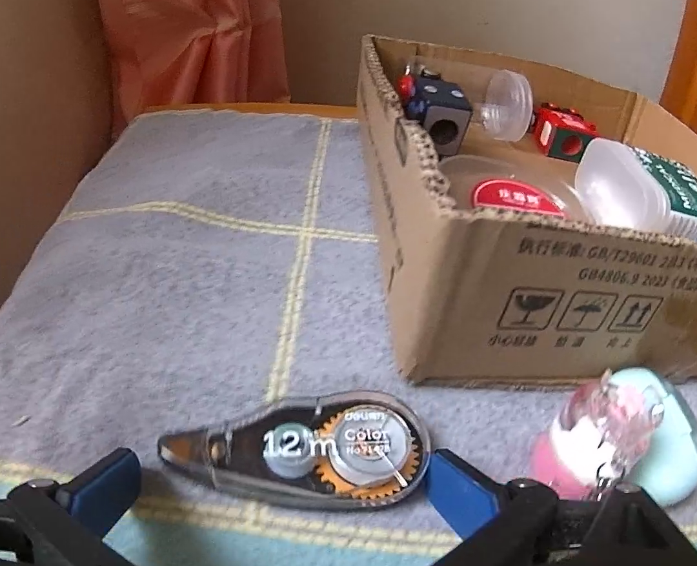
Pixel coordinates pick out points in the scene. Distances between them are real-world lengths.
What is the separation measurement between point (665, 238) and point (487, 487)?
0.336 feet

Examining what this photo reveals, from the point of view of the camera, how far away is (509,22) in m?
0.745

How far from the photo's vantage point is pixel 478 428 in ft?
0.542

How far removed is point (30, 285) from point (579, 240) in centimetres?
22.0

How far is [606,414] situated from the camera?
0.122m

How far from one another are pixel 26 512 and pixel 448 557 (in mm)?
75

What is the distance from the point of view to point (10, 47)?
36.6cm

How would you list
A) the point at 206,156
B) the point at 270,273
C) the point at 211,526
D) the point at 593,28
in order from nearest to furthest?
the point at 211,526, the point at 270,273, the point at 206,156, the point at 593,28

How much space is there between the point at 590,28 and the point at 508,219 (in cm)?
86.1

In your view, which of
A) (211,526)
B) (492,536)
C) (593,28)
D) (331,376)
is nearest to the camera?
(492,536)

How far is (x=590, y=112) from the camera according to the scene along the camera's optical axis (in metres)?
0.351

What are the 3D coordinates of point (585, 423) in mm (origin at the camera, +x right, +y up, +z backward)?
(72, -39, -127)

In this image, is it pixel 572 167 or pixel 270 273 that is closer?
pixel 270 273

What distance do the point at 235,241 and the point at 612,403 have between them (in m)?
0.176

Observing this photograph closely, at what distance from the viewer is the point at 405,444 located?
12.9 cm

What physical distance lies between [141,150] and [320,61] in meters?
0.630

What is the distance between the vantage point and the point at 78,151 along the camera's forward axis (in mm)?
542

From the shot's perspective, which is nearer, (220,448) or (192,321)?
(220,448)

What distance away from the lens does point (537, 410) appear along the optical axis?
0.173 m

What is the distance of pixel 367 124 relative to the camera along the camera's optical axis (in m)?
0.282

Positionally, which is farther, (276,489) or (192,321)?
(192,321)

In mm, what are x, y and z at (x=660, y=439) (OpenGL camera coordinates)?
(118, -52, -144)

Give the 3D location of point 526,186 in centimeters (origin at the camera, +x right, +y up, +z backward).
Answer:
(7.5, 4.1, -19.1)
